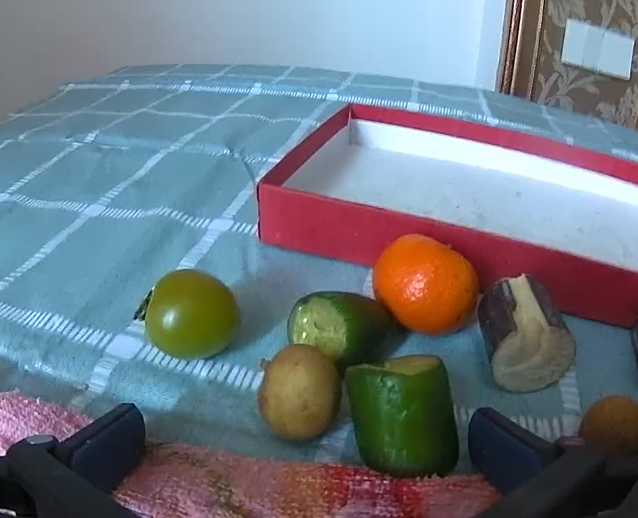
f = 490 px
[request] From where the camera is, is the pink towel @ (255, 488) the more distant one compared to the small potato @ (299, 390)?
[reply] Nope
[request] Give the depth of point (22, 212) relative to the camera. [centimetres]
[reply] Roughly 28.0 centimetres.
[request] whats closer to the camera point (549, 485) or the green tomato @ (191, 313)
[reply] The closer one is point (549, 485).
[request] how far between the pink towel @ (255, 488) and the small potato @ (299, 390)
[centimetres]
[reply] They're about 3.3 centimetres apart.
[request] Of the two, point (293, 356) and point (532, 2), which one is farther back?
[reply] Probably point (532, 2).
